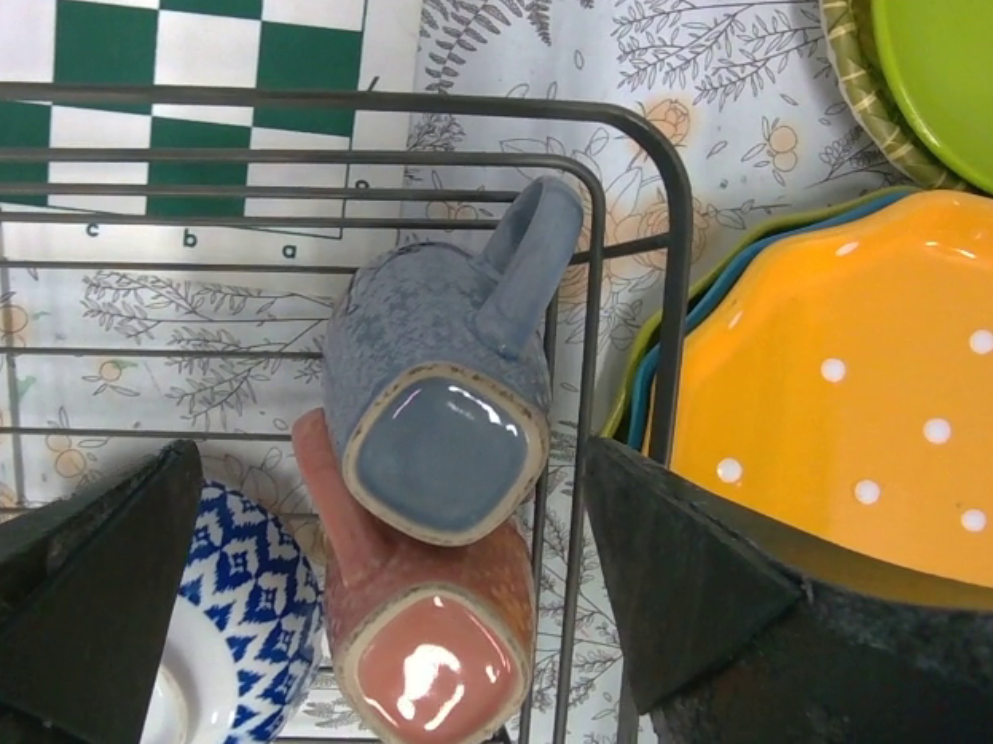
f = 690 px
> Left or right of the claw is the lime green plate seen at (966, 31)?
right
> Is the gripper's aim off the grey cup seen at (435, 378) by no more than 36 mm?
Yes
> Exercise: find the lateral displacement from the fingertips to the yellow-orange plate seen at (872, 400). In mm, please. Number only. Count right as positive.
160
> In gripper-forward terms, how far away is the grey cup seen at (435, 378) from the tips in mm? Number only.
12
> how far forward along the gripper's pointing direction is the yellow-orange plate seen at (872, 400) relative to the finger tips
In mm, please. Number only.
56
